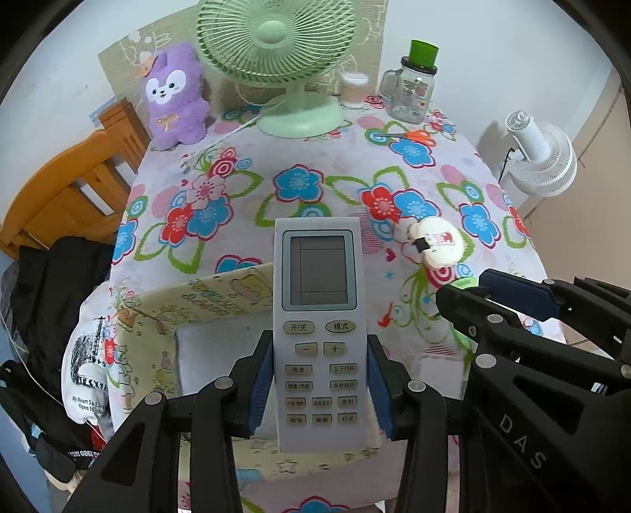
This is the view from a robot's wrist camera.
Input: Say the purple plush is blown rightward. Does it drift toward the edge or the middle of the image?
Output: The middle.
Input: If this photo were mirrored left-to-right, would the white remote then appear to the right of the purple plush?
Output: No.
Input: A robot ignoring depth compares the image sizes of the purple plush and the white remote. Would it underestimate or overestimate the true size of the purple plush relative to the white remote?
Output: Underestimate.
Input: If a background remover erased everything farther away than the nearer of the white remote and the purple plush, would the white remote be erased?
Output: No.
